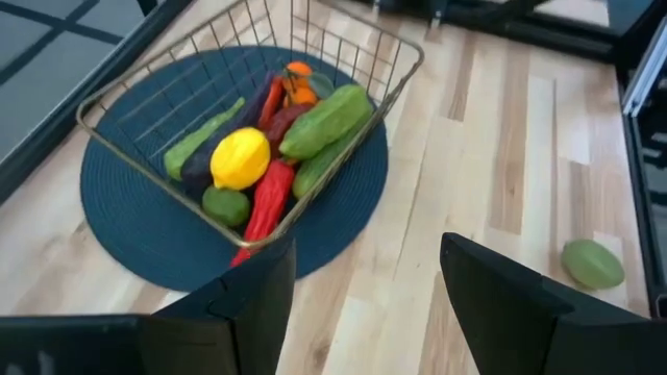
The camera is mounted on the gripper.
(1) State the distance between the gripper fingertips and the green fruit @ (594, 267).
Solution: Distance from the claw tips to the green fruit @ (594, 267) is estimated at 360mm.
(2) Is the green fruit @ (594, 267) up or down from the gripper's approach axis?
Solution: In gripper coordinates, the vertical direction toward the green fruit @ (594, 267) is down.
